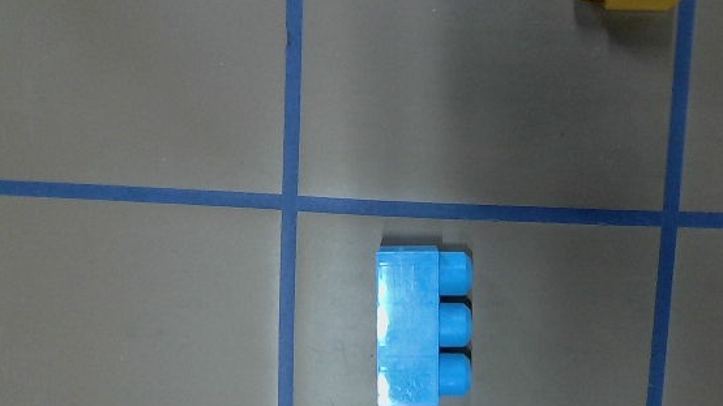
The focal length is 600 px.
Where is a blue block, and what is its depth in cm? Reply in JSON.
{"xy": [419, 323], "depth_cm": 36.1}
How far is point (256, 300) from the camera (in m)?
0.396
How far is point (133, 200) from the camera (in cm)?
39.0
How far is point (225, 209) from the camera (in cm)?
38.9
